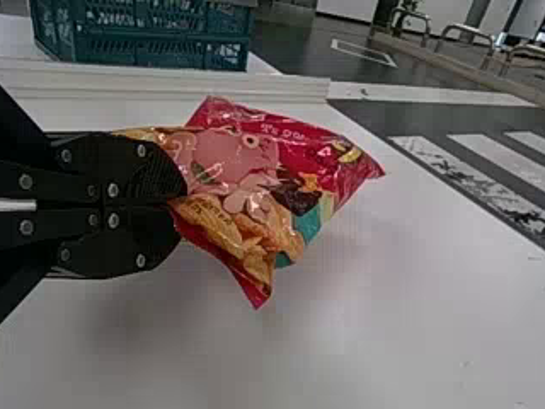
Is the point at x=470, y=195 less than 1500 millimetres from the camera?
No
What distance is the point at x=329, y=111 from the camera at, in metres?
About 0.638 metres
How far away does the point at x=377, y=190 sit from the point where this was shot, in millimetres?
About 423 millimetres
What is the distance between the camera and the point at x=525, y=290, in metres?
About 0.311 metres
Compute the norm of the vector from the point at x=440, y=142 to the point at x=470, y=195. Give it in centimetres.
About 90.0 centimetres
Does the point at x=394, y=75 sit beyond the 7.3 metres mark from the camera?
No
